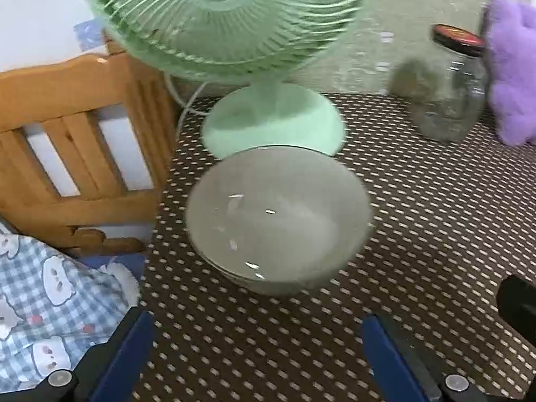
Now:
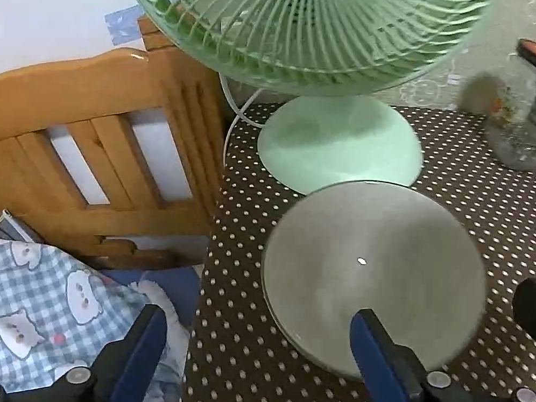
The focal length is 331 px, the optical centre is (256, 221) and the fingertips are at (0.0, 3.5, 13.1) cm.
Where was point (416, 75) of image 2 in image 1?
[312, 60]
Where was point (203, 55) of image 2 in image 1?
[147, 58]
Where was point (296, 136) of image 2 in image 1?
[234, 123]
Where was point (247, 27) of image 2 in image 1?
[173, 34]
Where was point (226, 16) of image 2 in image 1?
[159, 27]
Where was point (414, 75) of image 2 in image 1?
[310, 61]
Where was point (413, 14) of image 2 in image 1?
[298, 13]
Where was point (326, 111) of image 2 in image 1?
[257, 99]
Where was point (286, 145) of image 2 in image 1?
[225, 131]
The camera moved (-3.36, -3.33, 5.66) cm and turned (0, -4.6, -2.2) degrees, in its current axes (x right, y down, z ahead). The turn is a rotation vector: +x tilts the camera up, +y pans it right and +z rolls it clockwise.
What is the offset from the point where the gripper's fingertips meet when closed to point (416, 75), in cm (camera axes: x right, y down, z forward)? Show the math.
Match in image 1: (312, 60)
Lens distortion: too large to triangulate
Depth ≈ 18.2 cm
Right of the camera ≈ 10.5 cm
Down from the camera ≈ -9.6 cm
From the fingertips = (right, down, depth) - fingertips = (10.5, -9.6, 18.2) - (0.0, 3.5, 13.1) = (10.5, -13.1, 5.1) cm
Between the fingers? no
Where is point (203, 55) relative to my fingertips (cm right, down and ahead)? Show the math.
Match in image 1: (147, 58)
Lens distortion: too large to triangulate
Depth ≈ 18.2 cm
Right of the camera ≈ -3.2 cm
Down from the camera ≈ -10.1 cm
From the fingertips = (right, down, depth) - fingertips = (-3.2, -10.1, 18.2) - (0.0, 3.5, 13.1) = (-3.2, -13.6, 5.1) cm
Between the fingers? no
